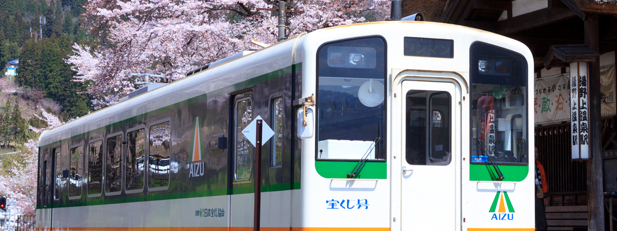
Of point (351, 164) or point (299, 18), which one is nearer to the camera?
point (351, 164)

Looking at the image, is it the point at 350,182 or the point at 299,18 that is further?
the point at 299,18

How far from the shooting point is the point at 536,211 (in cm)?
1268

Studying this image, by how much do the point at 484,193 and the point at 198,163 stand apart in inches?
123

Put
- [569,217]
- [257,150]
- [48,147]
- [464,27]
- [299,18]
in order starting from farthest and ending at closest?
1. [299,18]
2. [48,147]
3. [569,217]
4. [464,27]
5. [257,150]

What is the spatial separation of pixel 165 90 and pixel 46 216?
272 inches

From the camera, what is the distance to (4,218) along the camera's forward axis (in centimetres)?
6852

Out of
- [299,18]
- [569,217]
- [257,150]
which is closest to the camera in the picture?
[257,150]

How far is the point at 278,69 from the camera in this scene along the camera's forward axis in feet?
29.5

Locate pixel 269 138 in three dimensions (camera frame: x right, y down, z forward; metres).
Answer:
(-0.31, 0.19, 8.91)

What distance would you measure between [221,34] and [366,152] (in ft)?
48.5

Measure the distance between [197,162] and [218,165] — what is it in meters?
0.69

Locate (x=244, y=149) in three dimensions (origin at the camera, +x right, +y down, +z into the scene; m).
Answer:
(-0.56, 0.30, 9.54)

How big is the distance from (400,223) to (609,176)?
756 cm

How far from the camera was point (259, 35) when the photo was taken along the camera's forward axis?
23370 millimetres

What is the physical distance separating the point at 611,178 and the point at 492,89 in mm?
6803

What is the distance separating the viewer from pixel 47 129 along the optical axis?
63.6 feet

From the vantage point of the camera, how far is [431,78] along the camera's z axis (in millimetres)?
8798

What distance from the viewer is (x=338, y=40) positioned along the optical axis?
8592 mm

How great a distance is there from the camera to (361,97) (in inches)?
338

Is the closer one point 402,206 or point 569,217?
point 402,206

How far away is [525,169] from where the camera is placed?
913 cm

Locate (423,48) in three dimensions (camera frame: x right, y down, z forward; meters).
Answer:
(0.96, -0.56, 8.79)
